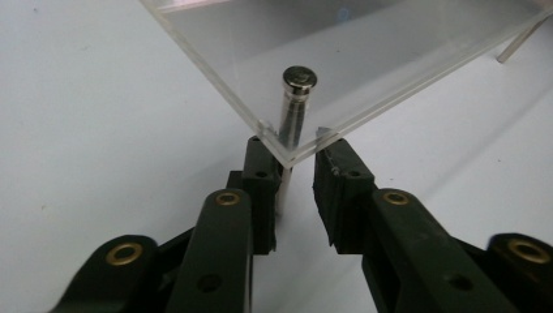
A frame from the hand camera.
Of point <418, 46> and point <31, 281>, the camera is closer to point <31, 281>.
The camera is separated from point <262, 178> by 7.8 centimetres.
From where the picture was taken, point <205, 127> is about 13.2 centimetres away.
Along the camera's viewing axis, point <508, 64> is 21.0 centimetres out.
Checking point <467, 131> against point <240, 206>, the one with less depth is point <240, 206>.
